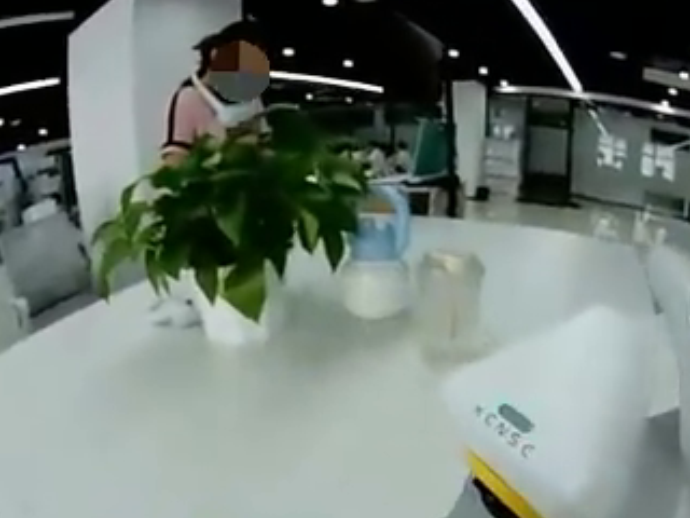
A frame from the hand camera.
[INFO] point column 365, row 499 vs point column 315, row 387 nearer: Point column 365, row 499.
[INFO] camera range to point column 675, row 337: 7cm.
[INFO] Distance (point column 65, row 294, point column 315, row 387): 218cm.
